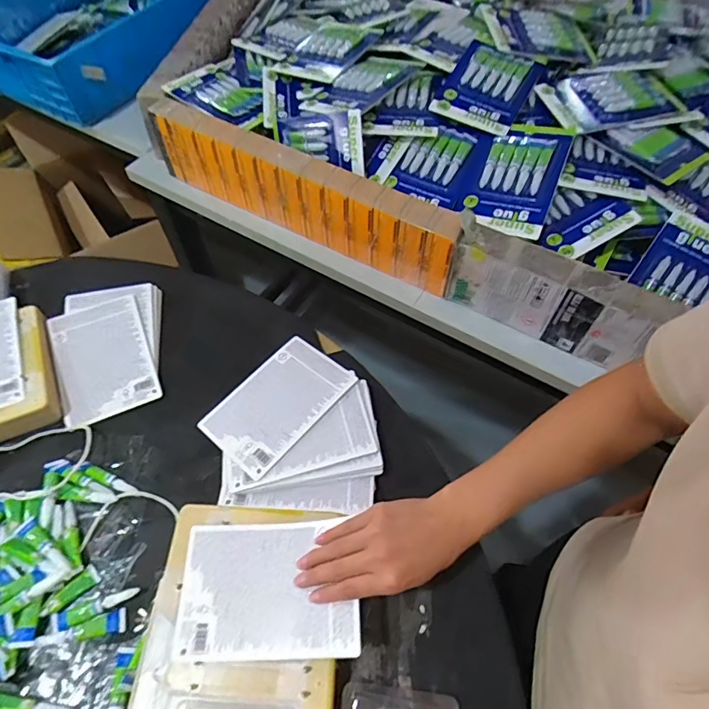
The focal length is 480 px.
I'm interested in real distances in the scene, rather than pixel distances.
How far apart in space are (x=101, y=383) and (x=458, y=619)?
497mm

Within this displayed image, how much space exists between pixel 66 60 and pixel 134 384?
62.9cm

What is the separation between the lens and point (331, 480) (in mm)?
526

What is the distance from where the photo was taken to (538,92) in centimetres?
67.0

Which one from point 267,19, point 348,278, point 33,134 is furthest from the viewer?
point 33,134

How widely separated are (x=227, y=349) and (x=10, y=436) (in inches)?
10.62

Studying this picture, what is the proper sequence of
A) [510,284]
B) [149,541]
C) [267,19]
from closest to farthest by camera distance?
[149,541] < [510,284] < [267,19]

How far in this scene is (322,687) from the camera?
1.339ft

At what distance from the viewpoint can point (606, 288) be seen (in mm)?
551

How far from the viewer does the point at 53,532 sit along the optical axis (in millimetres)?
495

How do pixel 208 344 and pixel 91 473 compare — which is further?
pixel 208 344

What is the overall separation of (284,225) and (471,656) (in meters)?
0.61

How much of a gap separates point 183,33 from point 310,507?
0.87 m

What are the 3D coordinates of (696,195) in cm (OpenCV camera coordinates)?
(45.1, -20.9, 62.7)

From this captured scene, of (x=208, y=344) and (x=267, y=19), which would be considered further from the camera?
(x=267, y=19)

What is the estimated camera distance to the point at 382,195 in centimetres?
62.0

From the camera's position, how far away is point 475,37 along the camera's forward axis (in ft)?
2.37

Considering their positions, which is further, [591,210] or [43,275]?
[43,275]

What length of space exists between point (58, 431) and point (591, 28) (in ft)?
3.30

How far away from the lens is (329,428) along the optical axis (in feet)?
1.80

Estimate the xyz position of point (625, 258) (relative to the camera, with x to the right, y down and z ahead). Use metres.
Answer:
(0.373, -0.132, 0.654)

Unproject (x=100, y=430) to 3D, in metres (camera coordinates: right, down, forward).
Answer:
(-0.306, 0.092, 0.572)

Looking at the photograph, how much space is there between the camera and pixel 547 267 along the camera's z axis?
1.892 ft
